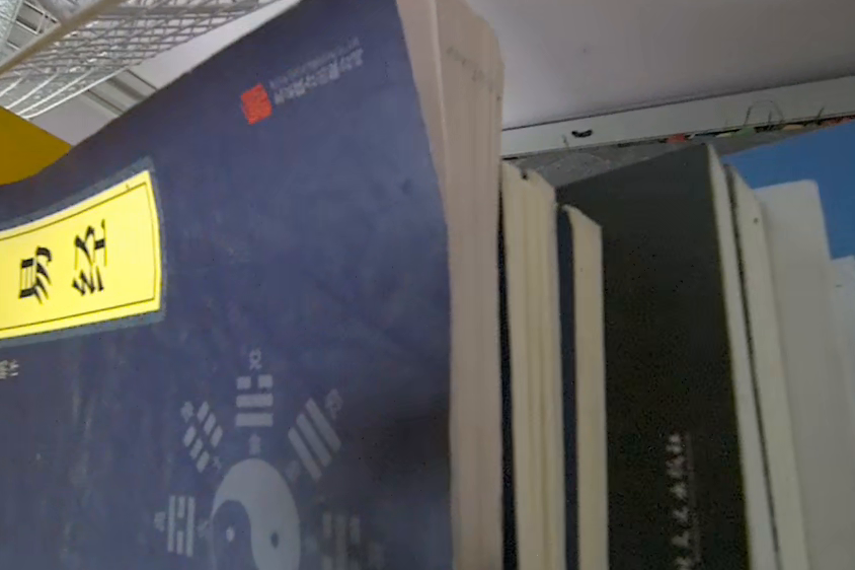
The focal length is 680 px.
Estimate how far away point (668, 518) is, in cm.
11.6
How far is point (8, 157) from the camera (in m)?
0.24
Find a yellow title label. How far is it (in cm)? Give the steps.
Position in the image: (62, 259)
Edges: (53, 213), (74, 327)
Size in pixels = √((74 - 53)² + (327 - 213)²) = 116 px
Real size ≈ 2.7 cm
Depth = focal length × real size / size in pixels = 680 × 2.7 / 116 = 15.8 cm
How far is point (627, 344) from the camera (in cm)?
13.1
